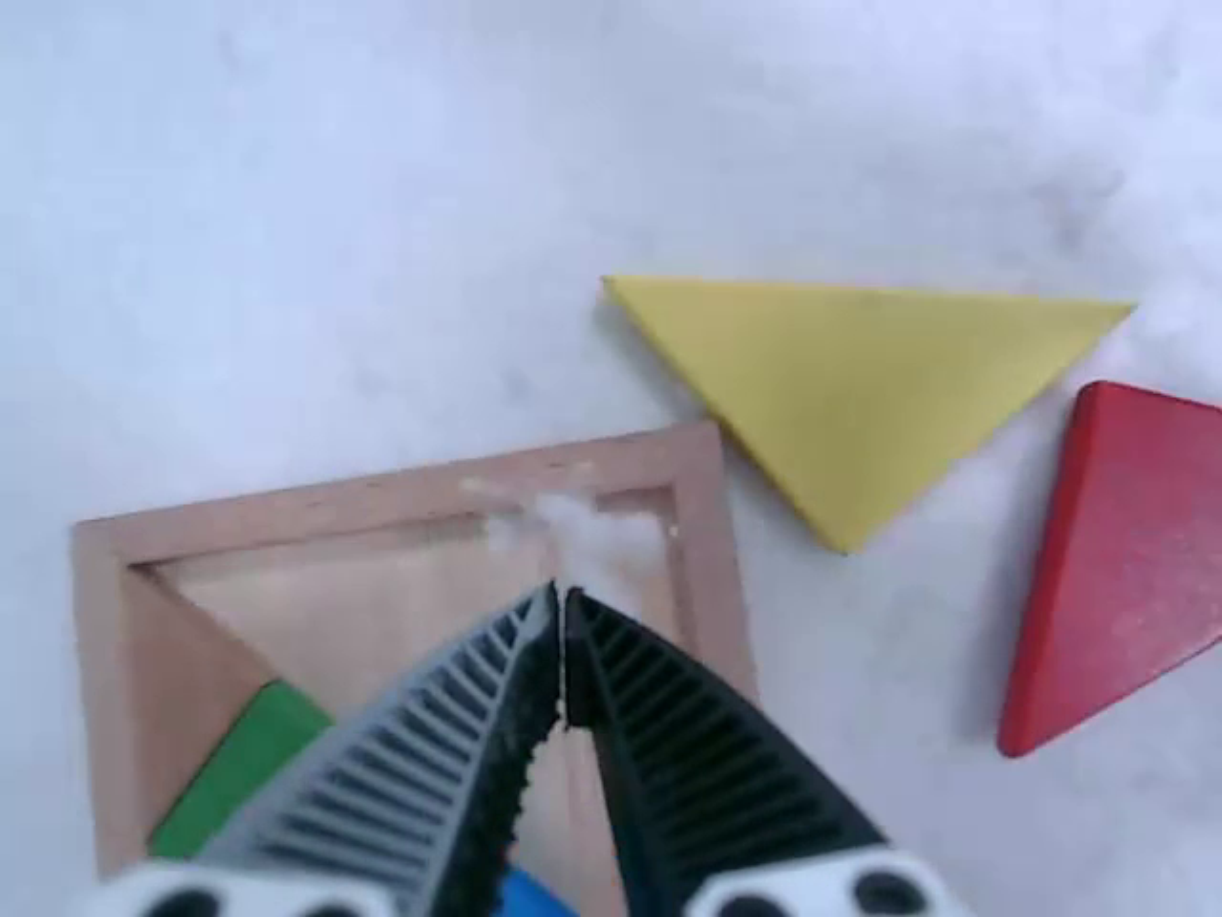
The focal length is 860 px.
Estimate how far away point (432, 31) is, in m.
0.17
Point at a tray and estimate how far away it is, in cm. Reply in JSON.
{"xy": [382, 501], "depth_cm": 16.5}
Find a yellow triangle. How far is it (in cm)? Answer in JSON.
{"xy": [867, 392], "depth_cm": 15.6}
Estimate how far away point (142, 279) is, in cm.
17.4
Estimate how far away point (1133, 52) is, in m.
0.16
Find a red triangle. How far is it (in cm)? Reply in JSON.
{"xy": [1125, 564], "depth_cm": 14.9}
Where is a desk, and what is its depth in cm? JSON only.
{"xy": [285, 190], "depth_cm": 17.3}
